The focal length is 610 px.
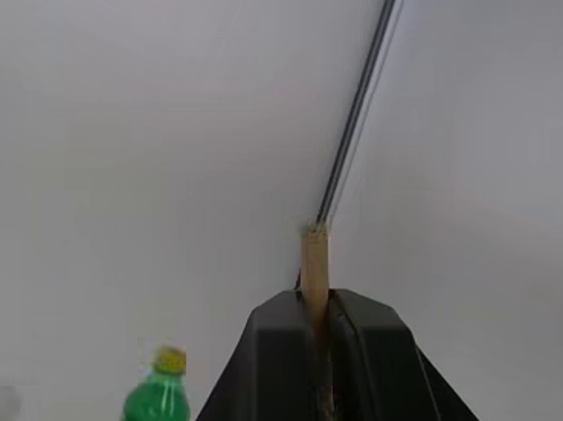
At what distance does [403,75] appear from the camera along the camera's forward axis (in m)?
0.900

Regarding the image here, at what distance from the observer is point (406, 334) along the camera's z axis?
7.6 centimetres

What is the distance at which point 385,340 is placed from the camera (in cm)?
7.4

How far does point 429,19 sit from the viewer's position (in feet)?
2.909

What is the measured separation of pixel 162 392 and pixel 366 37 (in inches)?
22.71

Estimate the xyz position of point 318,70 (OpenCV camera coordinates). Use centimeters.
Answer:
(4.9, -19.1, 85.4)

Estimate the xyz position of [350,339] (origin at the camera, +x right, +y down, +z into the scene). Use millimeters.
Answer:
(9, 16, 75)

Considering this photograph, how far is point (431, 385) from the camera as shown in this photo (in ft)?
0.228

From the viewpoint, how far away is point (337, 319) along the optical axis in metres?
0.083

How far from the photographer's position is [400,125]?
3.014 ft

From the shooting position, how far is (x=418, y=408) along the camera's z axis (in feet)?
0.214

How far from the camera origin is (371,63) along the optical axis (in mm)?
872

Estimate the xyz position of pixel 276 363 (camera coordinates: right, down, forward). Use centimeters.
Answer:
(-0.1, 1.8, 6.8)
